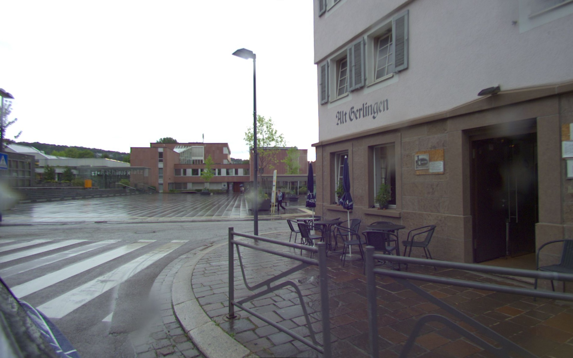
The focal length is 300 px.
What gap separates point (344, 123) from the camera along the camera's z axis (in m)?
8.02

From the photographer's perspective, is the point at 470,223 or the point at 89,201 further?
the point at 89,201

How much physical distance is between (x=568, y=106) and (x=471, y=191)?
173 centimetres

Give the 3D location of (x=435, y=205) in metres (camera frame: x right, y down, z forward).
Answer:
(2.86, 0.50, 5.56)

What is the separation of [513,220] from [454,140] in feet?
6.10

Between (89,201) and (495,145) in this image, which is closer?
(495,145)

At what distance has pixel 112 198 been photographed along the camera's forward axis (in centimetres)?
4077

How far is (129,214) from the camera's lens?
66.0 feet

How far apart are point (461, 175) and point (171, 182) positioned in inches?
2704

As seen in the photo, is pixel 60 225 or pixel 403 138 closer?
pixel 403 138

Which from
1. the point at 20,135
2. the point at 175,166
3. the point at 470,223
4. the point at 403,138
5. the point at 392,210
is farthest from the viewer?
the point at 175,166

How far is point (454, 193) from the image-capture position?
5.20 meters

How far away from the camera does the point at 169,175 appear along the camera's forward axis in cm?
6592

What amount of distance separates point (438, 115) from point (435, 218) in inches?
72.7

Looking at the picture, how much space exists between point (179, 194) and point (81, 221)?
5364 centimetres

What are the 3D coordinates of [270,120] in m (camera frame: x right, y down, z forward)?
(-0.89, -4.44, 23.54)

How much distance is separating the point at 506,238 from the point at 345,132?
13.6 ft

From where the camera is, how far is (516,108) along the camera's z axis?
4378 mm

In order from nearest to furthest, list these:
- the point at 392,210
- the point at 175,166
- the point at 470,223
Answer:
the point at 470,223, the point at 392,210, the point at 175,166

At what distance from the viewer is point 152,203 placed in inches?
2478

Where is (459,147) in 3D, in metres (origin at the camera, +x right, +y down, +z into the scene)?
(3.06, -0.51, 5.14)

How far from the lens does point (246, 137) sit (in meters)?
22.3

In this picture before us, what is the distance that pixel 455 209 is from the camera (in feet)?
17.0
